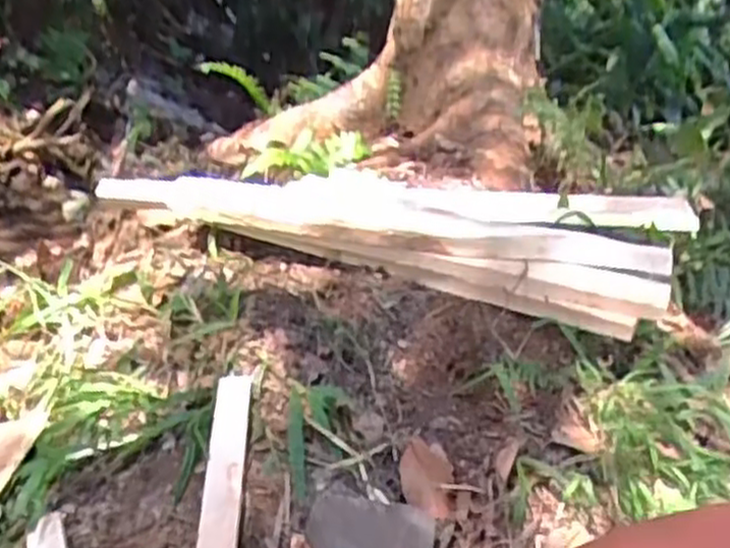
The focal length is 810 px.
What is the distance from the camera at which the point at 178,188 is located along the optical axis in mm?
1223

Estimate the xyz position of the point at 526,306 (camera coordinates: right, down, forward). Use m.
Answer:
(0.211, 0.042, 1.071)

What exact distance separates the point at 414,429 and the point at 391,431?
32 mm

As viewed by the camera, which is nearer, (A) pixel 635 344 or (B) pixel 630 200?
(A) pixel 635 344

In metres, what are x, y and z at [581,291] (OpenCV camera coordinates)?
(0.281, 0.023, 1.064)

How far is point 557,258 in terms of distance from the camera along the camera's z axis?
108.5cm

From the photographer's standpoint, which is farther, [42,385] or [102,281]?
[102,281]

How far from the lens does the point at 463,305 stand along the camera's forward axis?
109.0cm

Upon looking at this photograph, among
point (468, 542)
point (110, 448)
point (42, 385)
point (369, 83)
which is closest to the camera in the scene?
point (468, 542)

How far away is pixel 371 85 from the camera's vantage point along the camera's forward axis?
7.297 feet

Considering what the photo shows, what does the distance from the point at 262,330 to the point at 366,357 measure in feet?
0.454

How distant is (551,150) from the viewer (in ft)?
5.220

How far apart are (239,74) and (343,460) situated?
1700 mm

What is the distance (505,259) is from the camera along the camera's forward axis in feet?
3.545

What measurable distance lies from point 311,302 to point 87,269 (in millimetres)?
1077

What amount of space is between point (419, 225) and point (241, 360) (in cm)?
33.0

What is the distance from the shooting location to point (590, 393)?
102.2cm

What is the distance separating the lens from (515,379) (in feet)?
3.336

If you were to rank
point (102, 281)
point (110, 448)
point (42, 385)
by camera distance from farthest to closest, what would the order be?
point (102, 281)
point (42, 385)
point (110, 448)

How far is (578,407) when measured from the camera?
1004 mm

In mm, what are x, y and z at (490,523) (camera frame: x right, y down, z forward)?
(130, 260, 853)

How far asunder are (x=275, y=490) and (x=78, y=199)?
1744 mm

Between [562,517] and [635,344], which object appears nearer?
[562,517]
